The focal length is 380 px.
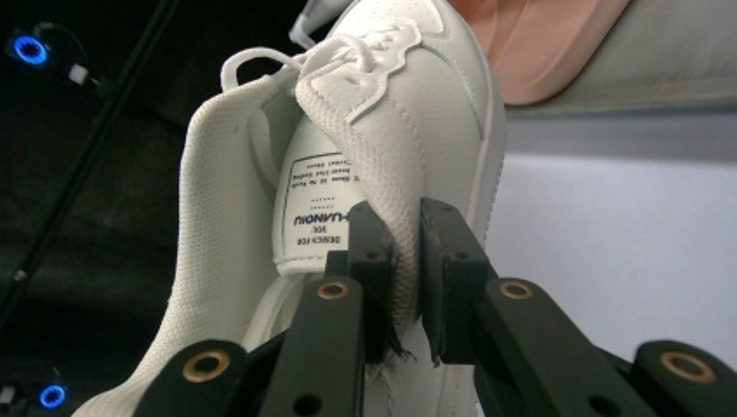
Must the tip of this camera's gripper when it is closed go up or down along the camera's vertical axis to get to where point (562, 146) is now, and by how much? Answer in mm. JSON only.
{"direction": "up", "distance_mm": 61}

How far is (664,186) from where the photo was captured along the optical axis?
244 millimetres

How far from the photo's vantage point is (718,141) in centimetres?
23.0

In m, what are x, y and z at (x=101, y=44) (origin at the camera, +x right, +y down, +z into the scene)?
(-0.714, -0.444, 1.007)

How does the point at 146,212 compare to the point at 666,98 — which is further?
the point at 146,212

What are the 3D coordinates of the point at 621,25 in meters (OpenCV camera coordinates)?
(0.214, -0.155, 0.315)

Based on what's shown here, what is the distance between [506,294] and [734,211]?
231mm

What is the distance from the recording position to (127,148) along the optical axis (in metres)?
1.113

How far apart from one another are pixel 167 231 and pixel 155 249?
65 millimetres

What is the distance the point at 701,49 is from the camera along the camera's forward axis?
0.846 feet

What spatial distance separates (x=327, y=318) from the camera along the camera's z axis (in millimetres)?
64

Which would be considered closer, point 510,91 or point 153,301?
point 510,91

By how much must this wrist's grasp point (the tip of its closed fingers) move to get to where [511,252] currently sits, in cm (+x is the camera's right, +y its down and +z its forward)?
(11.2, 2.8, 20.2)

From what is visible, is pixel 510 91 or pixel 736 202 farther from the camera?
pixel 510 91

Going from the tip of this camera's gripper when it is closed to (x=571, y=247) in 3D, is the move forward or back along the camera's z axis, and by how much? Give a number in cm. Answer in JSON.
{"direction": "forward", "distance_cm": 16.4}

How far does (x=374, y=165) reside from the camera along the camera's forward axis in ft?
0.336

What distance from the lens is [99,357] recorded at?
1.163 meters

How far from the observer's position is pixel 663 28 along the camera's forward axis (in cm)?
28.5

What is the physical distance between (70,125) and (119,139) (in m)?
0.116

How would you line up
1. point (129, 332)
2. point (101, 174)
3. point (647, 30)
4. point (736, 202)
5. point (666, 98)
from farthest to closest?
1. point (129, 332)
2. point (101, 174)
3. point (647, 30)
4. point (666, 98)
5. point (736, 202)

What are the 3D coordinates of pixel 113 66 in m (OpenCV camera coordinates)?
(-0.695, -0.392, 1.028)

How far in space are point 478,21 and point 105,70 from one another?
1038 millimetres

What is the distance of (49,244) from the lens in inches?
40.38

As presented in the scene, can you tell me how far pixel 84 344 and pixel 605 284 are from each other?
1.394m

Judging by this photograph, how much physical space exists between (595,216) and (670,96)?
96 millimetres

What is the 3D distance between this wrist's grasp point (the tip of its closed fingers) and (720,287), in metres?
0.208

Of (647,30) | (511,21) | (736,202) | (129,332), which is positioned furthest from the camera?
(129,332)
